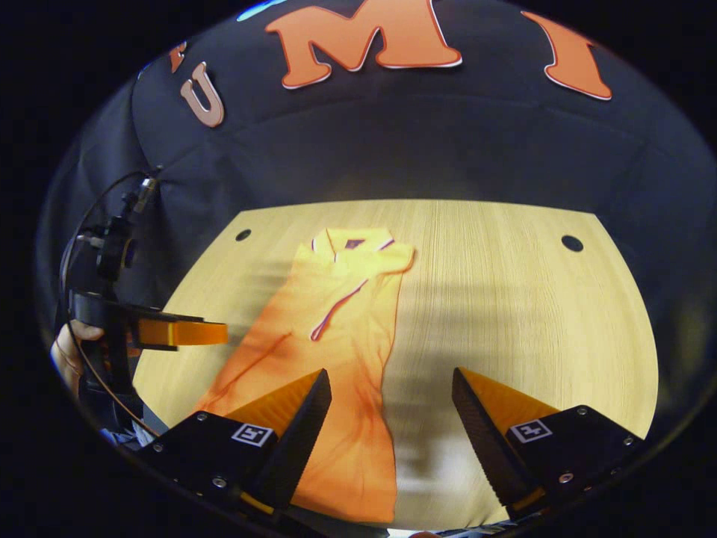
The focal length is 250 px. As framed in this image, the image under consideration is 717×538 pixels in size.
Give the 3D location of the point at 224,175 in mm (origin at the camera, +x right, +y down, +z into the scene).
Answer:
(-460, -353, 660)

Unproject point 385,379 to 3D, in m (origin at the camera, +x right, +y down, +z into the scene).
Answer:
(0.032, 0.170, 0.290)

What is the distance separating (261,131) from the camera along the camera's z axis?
1.623ft

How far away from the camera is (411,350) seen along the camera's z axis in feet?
1.039

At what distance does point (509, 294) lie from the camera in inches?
13.39

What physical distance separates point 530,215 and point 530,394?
18.63 inches

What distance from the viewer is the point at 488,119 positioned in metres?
0.328

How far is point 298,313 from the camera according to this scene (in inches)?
15.74

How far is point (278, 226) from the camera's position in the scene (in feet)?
2.152

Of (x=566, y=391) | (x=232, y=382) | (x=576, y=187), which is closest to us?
(x=566, y=391)

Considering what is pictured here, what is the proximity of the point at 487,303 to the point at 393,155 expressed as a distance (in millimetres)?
411

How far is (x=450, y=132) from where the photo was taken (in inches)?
15.42

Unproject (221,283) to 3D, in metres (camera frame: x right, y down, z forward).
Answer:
(-0.344, 0.038, 0.528)

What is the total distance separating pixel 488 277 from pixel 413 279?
0.442ft

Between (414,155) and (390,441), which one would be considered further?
(414,155)

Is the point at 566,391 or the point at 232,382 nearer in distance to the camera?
the point at 566,391

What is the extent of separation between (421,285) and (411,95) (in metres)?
0.420

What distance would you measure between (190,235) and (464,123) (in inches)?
37.61

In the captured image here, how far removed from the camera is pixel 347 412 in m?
0.259

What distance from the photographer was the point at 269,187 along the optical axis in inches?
26.60

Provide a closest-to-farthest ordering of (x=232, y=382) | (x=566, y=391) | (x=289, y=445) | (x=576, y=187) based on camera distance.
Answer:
(x=289, y=445), (x=566, y=391), (x=232, y=382), (x=576, y=187)

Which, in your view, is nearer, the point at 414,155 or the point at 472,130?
the point at 472,130

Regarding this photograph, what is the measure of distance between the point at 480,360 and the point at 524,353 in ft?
0.231
